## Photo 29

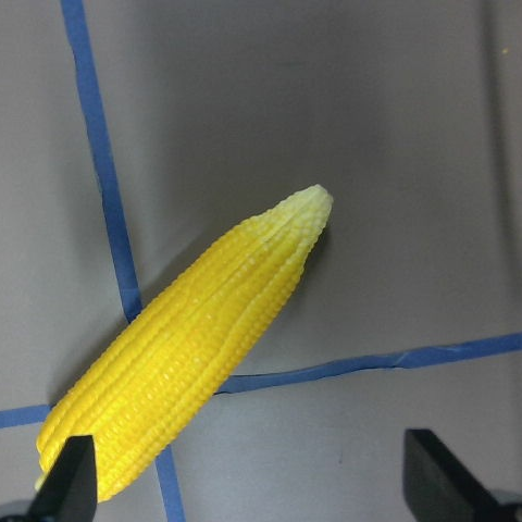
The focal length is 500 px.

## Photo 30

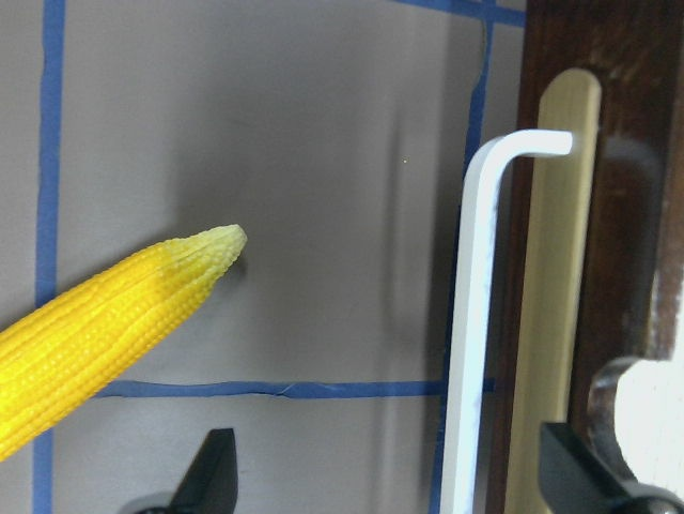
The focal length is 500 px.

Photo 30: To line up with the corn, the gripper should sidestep left.
